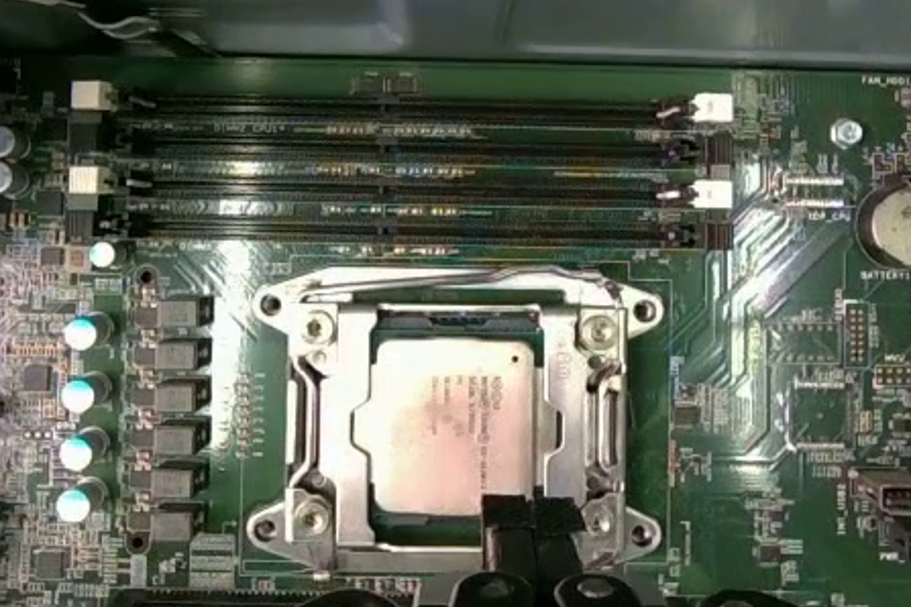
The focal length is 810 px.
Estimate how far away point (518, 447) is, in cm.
19.5
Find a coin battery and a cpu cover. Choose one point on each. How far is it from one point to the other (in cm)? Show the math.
Coin battery: at (901, 225), depth ≈ 20.1 cm
Cpu cover: at (339, 432), depth ≈ 19.6 cm
Offset across the image ≈ 14.9 cm
Depth offset = 20.1 - 19.6 = 0.5 cm
Total distance = sqrt(offset across the image^2 + depth offset^2) = sqrt(14.9^2 + 0.5^2) = 14.9 cm
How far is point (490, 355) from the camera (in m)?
0.195
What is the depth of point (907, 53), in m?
0.200
